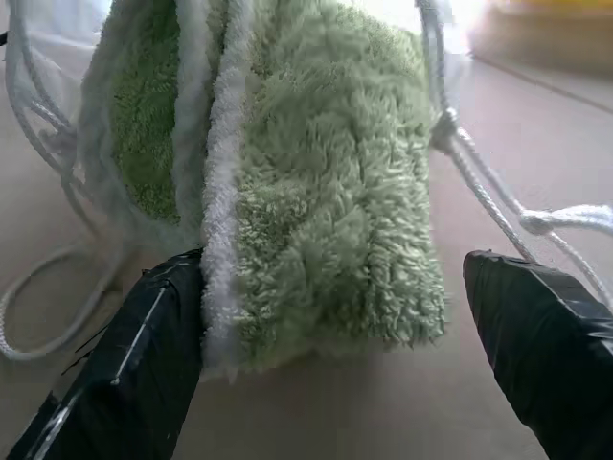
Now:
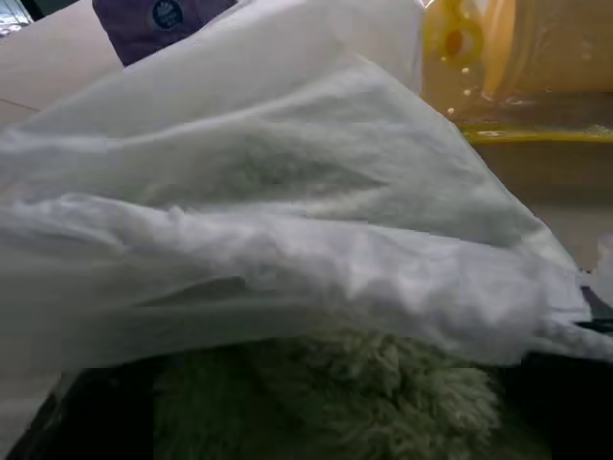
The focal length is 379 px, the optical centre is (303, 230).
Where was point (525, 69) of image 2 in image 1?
out of view
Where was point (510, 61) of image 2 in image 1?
out of view
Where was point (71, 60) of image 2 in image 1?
out of view
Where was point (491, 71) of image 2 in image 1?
out of view
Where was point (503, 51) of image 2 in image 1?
out of view
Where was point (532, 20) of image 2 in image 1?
out of view
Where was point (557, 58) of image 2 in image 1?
out of view
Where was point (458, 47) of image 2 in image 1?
out of view
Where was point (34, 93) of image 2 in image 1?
out of view
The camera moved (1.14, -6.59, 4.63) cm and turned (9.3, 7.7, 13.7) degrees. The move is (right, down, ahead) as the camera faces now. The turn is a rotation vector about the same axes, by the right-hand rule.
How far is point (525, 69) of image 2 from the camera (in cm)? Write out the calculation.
Same point in image 1: out of view, so can't triangulate
Estimated depth ~ 16.6 cm
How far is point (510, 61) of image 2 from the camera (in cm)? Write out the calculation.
Same point in image 1: out of view, so can't triangulate
Estimated depth ~ 16.5 cm
